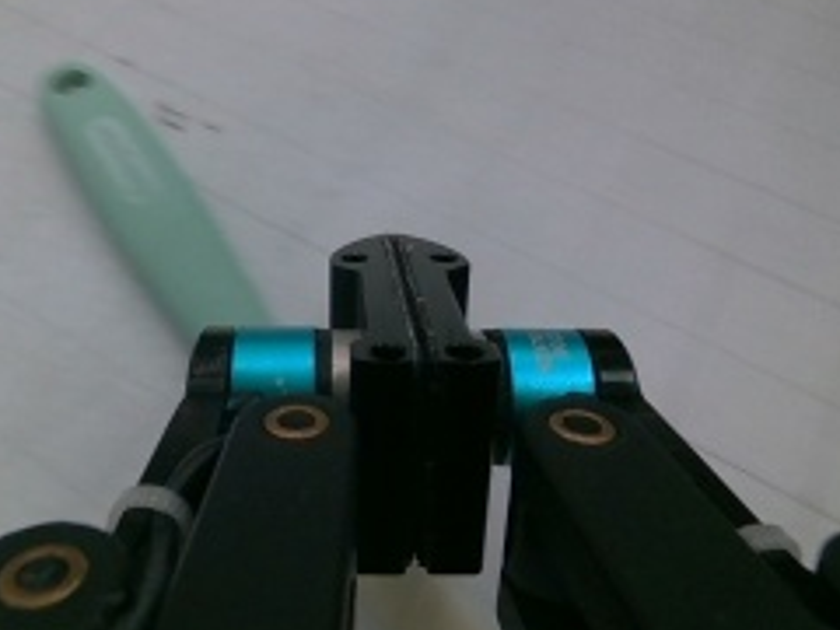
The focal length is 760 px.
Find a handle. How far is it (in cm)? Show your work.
Location: (138, 190)
Endpoints: (105, 234), (186, 179)
Size in the image = √((186 - 105)² + (234 - 179)²) = 98 px
Actual size ≈ 1.9 cm
Distance = focal length · actual size / size in the image = 760 · 1.9 / 98 = 14.7 cm
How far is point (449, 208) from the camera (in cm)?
14.9
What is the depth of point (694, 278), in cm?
14.1
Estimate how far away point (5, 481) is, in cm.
12.0
